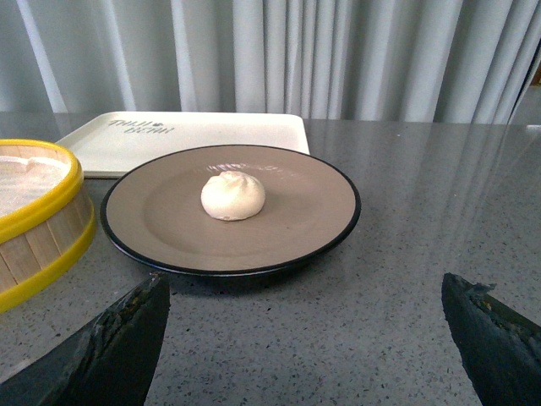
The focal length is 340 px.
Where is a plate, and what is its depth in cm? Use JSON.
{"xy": [304, 212], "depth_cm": 31.5}
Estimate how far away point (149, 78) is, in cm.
66.9
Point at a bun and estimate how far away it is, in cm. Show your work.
Position in the image: (232, 194)
Endpoints: (200, 195), (265, 195)
Span in the image = 265 - 200 = 65 px
Physical span: about 5.8 cm
Depth = focal length * physical span / span in the image = 340 * 5.8 / 65 = 30.3 cm
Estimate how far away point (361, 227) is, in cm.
34.4
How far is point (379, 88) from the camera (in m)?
0.652
